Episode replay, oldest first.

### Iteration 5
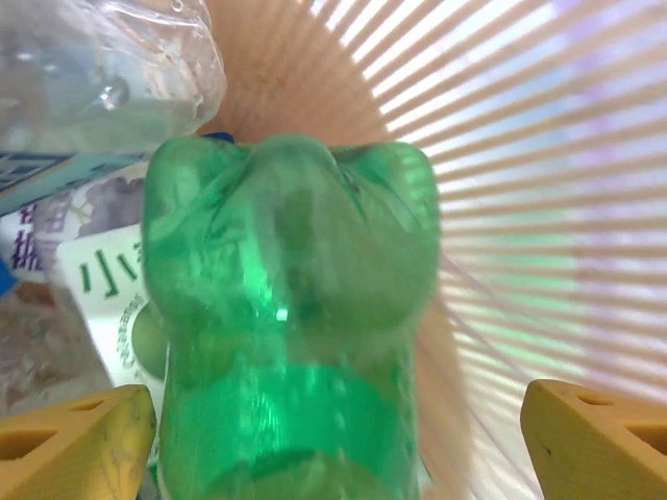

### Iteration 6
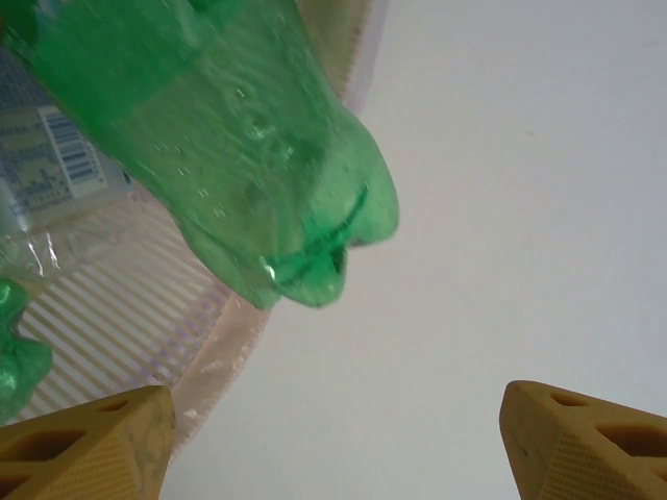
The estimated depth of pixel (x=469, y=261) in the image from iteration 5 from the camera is 138mm.
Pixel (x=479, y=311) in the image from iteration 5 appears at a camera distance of 141mm.
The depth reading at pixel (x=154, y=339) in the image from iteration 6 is 192mm.
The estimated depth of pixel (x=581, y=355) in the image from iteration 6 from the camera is 399mm.
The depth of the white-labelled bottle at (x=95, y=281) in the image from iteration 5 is 114mm.
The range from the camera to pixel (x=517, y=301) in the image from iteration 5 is 127mm.
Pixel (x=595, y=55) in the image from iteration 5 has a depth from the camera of 86mm.
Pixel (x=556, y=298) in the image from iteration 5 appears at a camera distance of 116mm.
